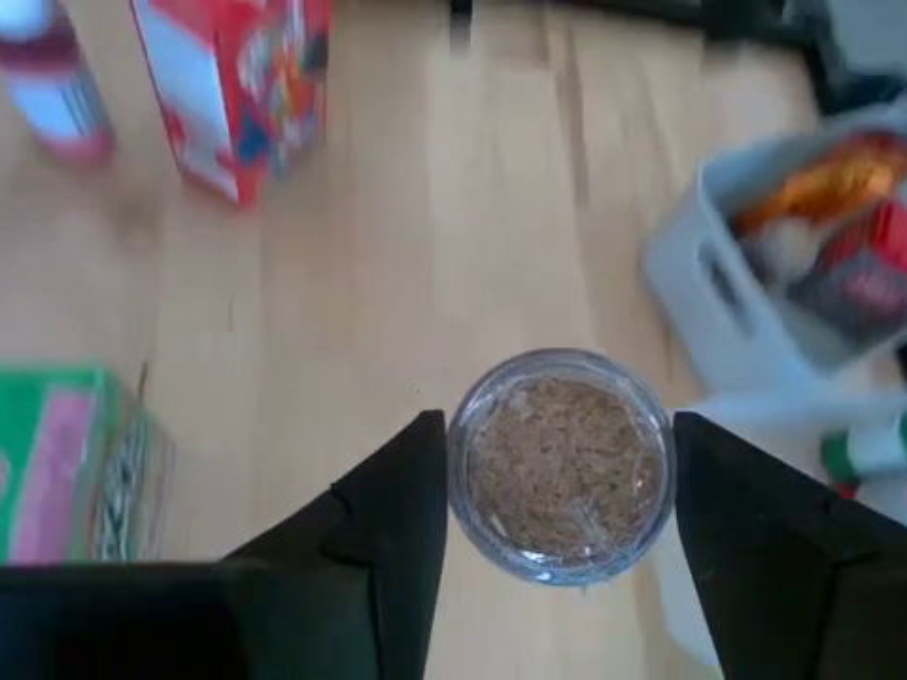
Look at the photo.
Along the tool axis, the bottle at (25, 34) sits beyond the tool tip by 173 millimetres.
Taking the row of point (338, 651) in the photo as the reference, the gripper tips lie above it.
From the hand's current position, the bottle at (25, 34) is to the left.
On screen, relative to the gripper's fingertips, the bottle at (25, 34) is higher.
